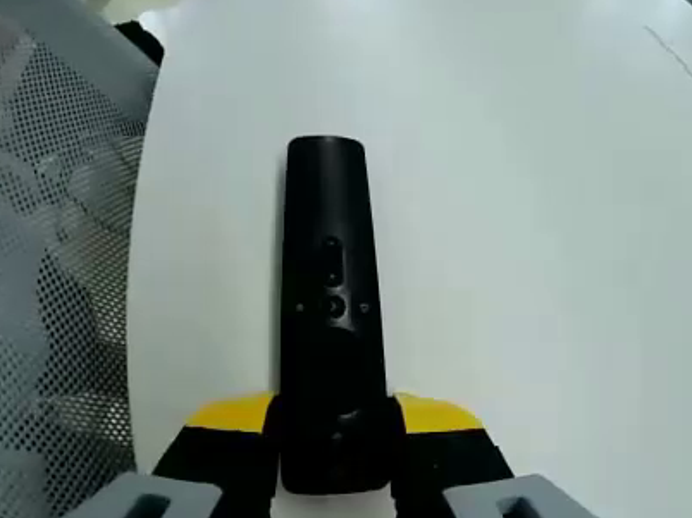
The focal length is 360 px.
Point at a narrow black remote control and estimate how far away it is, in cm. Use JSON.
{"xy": [334, 412], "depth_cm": 11.1}
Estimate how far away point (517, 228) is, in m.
0.160
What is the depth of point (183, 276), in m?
0.158
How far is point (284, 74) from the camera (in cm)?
22.6
